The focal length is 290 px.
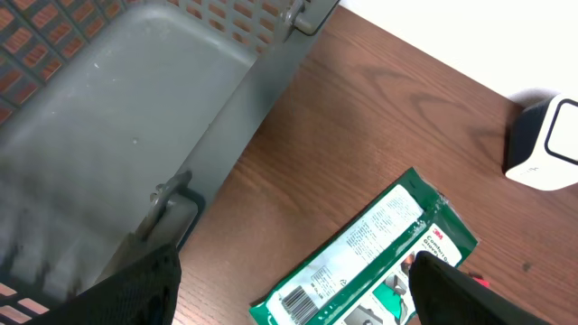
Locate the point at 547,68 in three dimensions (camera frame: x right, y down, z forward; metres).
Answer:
(0.386, -0.143, 0.437)

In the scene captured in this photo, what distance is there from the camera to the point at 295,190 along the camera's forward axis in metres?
0.398

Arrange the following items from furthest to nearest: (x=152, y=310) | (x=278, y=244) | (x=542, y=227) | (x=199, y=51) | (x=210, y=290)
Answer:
(x=542, y=227) > (x=199, y=51) > (x=278, y=244) > (x=210, y=290) > (x=152, y=310)

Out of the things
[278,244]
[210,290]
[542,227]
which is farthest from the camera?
[542,227]

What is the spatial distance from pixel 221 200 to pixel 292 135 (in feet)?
0.436

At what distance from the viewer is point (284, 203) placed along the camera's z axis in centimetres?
39.0

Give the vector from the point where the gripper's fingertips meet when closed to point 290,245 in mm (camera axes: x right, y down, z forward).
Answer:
(-1, 72, 281)

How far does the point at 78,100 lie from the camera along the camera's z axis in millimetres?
360

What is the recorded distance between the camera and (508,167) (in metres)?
0.454

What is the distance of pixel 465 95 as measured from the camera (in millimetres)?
497

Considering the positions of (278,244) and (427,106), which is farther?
(427,106)

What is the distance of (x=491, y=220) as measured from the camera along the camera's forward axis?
437mm

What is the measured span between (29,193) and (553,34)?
2.259ft

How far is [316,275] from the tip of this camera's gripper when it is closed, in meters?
0.288

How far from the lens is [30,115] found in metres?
0.339

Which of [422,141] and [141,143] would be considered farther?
[422,141]

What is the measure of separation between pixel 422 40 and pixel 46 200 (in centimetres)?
58.3

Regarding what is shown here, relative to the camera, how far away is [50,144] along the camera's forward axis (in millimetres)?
343

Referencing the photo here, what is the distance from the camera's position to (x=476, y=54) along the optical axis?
470 mm

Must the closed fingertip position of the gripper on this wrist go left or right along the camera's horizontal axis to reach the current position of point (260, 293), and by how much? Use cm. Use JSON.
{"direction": "left", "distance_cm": 3.7}

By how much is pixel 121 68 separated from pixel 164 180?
0.529ft

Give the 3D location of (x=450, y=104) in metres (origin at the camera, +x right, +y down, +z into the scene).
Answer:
(0.264, -0.098, 0.486)

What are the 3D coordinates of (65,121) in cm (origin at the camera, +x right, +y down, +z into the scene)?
(-27.4, -5.0, 35.2)

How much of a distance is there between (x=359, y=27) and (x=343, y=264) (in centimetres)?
38.7

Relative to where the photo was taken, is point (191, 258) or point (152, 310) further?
point (191, 258)

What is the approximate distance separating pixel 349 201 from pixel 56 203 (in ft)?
1.163

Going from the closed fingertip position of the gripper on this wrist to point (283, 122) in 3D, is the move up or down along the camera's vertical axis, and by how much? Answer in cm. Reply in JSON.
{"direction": "up", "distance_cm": 9.2}
